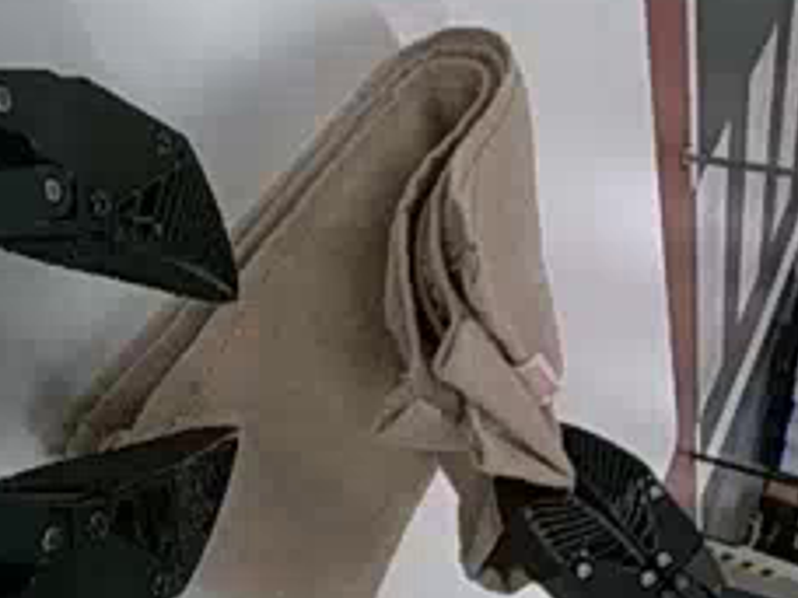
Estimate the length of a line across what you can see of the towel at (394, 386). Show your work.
Physical span ≈ 17.8 cm
Edge pixels: (211, 590), (538, 226)
Apparent span = √((538 − 211)² + (590 − 226)²) = 489 px
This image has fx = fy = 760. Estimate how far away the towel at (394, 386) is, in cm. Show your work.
Depth = focal length × physical span / apparent span = 760 × 17.8 / 489 = 27.7 cm
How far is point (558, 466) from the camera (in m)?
0.26
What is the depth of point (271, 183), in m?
0.26
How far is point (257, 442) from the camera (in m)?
0.27
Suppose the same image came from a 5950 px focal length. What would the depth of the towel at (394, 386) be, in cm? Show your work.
Depth = focal length × physical span / apparent span = 5950 × 17.8 / 489 = 216.6 cm
